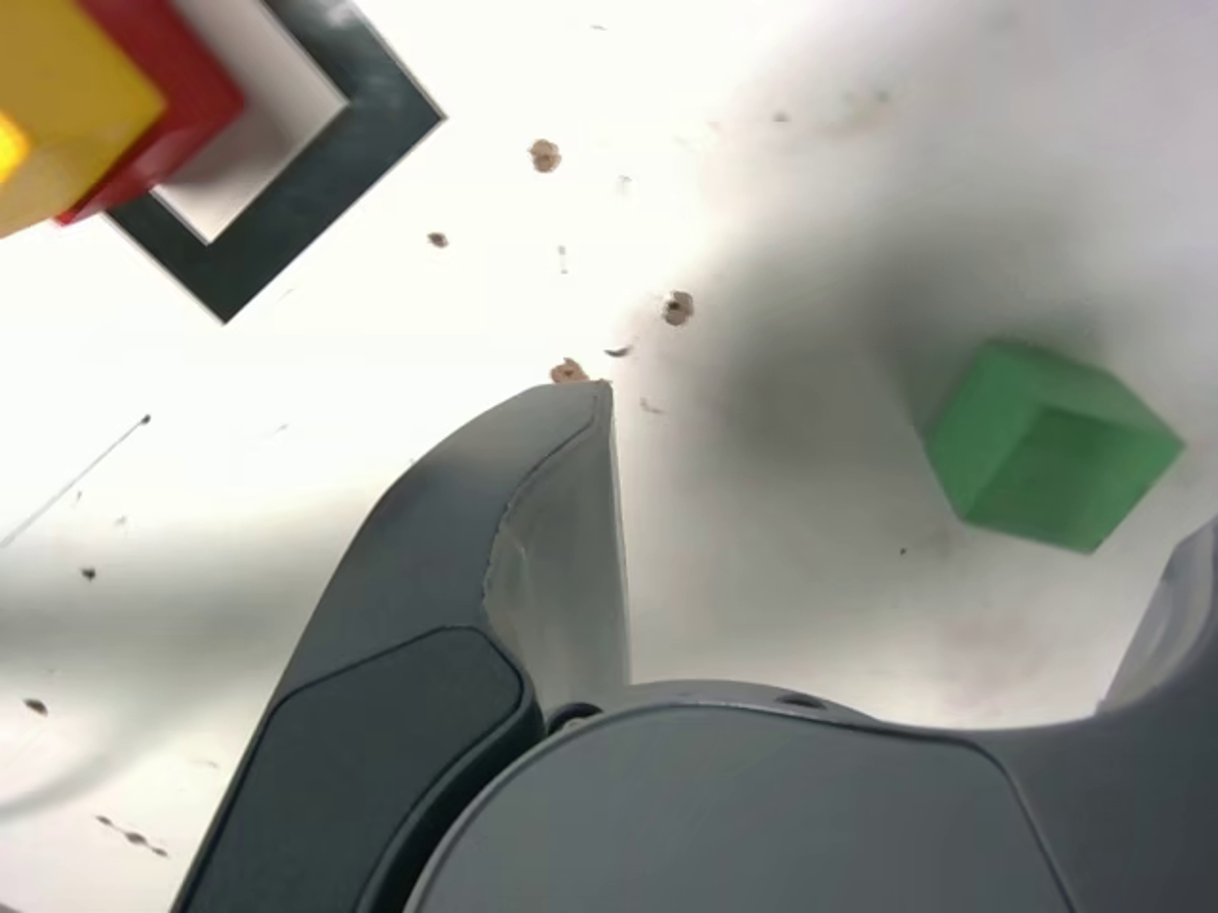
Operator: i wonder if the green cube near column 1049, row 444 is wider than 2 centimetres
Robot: Yes
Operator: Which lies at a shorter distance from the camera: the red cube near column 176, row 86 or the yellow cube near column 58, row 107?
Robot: The yellow cube
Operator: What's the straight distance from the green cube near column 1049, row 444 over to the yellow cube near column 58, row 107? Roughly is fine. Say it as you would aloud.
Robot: Twenty-three centimetres
